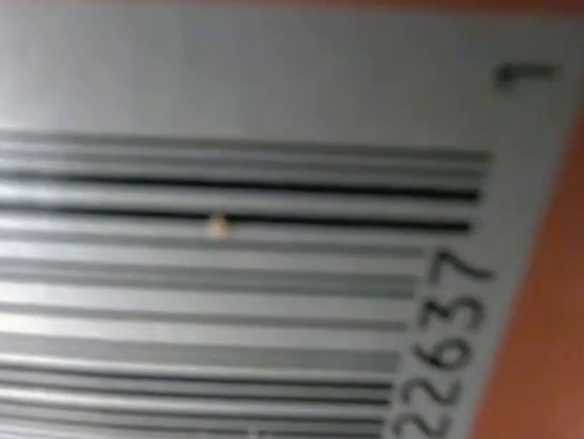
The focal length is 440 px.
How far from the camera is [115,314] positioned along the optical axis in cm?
2.0

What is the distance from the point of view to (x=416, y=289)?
0.79 inches

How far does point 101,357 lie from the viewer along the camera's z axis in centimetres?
2.1

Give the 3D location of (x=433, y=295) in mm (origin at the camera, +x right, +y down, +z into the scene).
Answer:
(6, 3, 20)

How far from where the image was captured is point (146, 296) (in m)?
0.020

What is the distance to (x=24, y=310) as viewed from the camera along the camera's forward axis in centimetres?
2.0

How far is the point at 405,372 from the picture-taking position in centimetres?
2.2

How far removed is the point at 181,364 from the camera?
0.070 ft

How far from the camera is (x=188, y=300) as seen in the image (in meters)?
0.020

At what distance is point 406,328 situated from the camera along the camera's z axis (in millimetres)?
21
